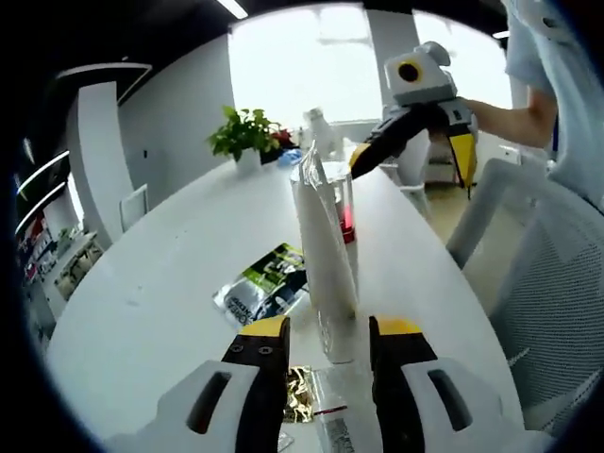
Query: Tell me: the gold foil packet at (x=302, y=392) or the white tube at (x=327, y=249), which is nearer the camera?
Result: the white tube
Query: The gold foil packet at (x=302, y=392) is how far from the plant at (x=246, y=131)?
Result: roughly 1004 millimetres
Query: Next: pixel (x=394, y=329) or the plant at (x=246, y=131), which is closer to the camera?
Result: pixel (x=394, y=329)
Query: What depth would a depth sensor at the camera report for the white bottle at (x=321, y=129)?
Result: roughly 862 millimetres
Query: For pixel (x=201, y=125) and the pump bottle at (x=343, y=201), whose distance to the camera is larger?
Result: pixel (x=201, y=125)
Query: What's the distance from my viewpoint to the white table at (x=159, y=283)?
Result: roughly 290 millimetres
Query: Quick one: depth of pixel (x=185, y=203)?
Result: roughly 724 millimetres
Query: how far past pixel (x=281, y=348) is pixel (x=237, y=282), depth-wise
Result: roughly 200 millimetres
